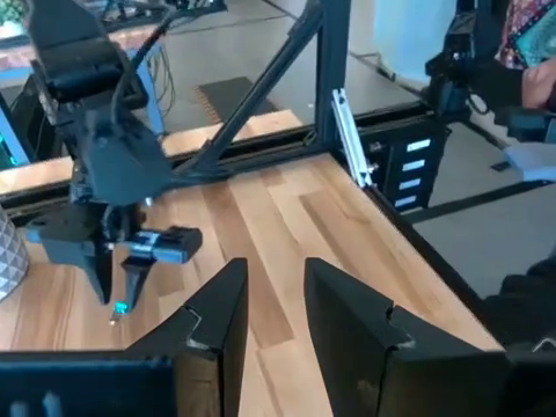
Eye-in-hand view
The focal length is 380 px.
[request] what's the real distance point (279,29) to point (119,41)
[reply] around 3.17 meters
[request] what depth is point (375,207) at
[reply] around 0.54 meters
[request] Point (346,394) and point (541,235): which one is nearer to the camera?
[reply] point (346,394)
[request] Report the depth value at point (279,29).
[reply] around 4.19 meters
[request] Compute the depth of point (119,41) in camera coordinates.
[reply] around 1.38 meters
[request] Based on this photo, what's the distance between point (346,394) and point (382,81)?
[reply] around 3.34 meters
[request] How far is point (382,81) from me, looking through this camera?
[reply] around 3.13 meters
